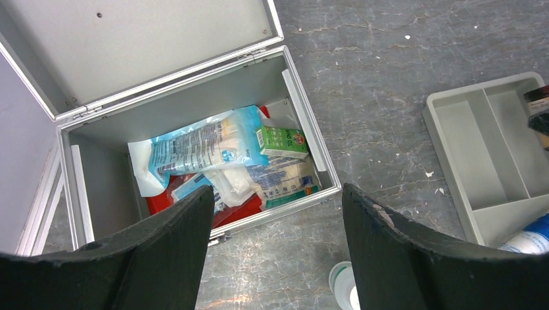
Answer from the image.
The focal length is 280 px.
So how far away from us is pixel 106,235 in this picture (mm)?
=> 295 millimetres
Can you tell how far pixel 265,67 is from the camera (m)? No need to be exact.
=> 0.31 metres
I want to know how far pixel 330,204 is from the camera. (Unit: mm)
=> 365 millimetres
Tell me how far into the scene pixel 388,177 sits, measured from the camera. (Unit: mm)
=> 365 millimetres
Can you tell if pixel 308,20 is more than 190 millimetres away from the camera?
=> yes
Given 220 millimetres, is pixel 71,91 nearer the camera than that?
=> no
